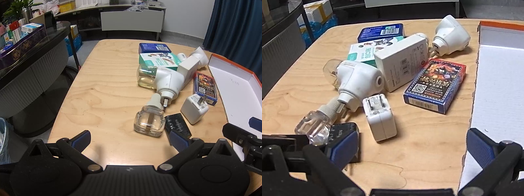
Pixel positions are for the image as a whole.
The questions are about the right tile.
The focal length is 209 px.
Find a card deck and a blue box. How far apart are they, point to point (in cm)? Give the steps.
Card deck: pixel (435, 86), depth ≈ 26.1 cm
Blue box: pixel (380, 32), depth ≈ 38.0 cm
Gap across the image ≈ 13.3 cm
Depth gap = 38.0 - 26.1 = 11.9 cm
Total distance = √(gap across the image² + depth gap²) = √(13.3² + 11.9²) = 17.8 cm
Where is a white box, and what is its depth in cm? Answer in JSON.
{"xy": [400, 61], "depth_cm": 27.5}
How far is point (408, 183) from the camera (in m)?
0.183
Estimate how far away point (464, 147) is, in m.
0.207
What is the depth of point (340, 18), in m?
1.592
